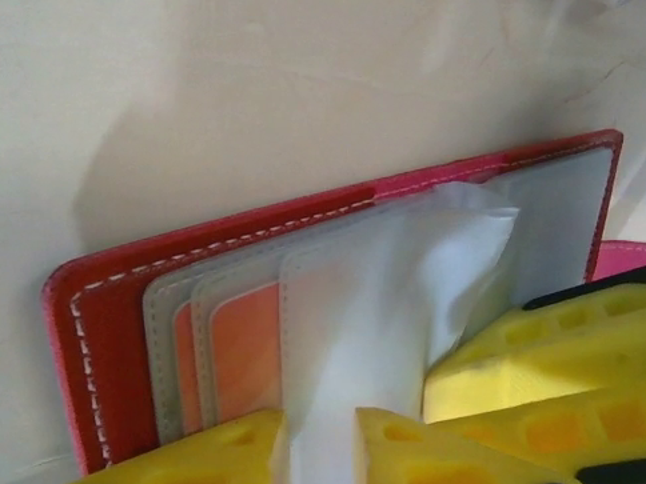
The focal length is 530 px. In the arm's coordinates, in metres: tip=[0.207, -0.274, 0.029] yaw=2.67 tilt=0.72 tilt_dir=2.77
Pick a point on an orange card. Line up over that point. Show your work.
Orange card: pixel (248, 352)
Where the gripper would land: (297, 417)
Error right in the image ≈ -0.010 m
Error up in the image ≈ 0.019 m
Image right, in the arm's axes = (cos(yaw), sin(yaw)) = (cos(2.67), sin(2.67)) = (-0.891, 0.454)
Image up, in the arm's axes = (-sin(yaw), cos(yaw)) = (-0.454, -0.891)
Move = error right * image right + error up * image up = -0.010 * (-0.891, 0.454) + 0.019 * (-0.454, -0.891) = (0.000, -0.021) m
Target = tip + move = (0.207, -0.274) + (0.000, -0.021) = (0.207, -0.295) m
Distance to move = sqrt(0.000^2 + (-0.021)^2) = 0.021 m
Lined up to begin with (within 0.02 m)? 0.021 >= 0.02, so no
